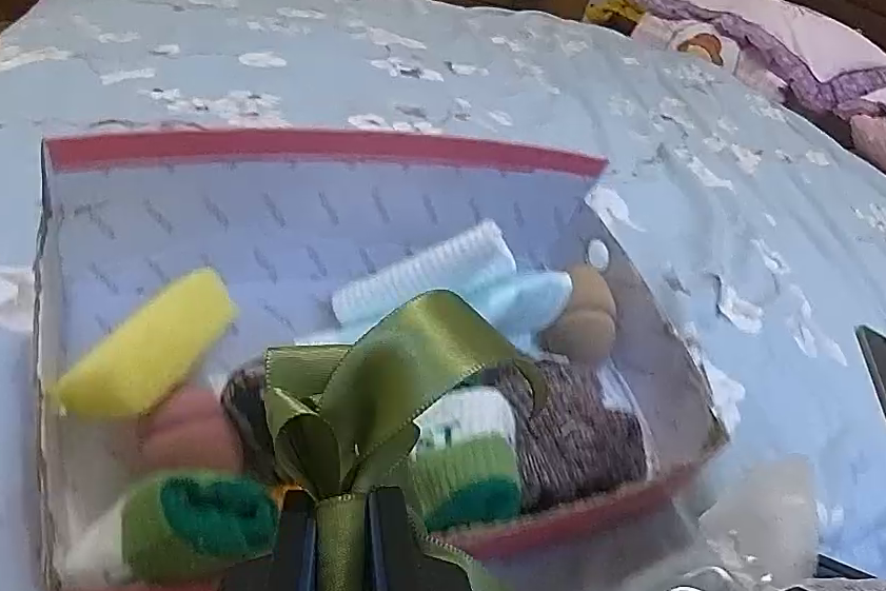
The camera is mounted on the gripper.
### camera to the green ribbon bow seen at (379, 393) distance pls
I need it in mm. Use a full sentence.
From the lens, the green ribbon bow seen at (379, 393) is about 131 millimeters away.

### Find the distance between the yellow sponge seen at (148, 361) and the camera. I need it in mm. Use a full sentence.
The depth of the yellow sponge seen at (148, 361) is 222 millimeters.

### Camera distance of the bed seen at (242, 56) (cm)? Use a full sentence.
The estimated depth of the bed seen at (242, 56) from the camera is 67.3 centimeters.

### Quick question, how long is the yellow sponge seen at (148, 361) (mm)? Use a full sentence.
The object referred to as the yellow sponge seen at (148, 361) is roughly 77 millimeters long.

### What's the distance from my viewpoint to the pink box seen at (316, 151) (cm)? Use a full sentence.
From the lens, the pink box seen at (316, 151) is about 27.4 centimeters away.

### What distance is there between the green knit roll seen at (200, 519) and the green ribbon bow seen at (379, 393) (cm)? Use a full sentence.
The Euclidean distance from the green knit roll seen at (200, 519) to the green ribbon bow seen at (379, 393) measures 7.8 centimeters.

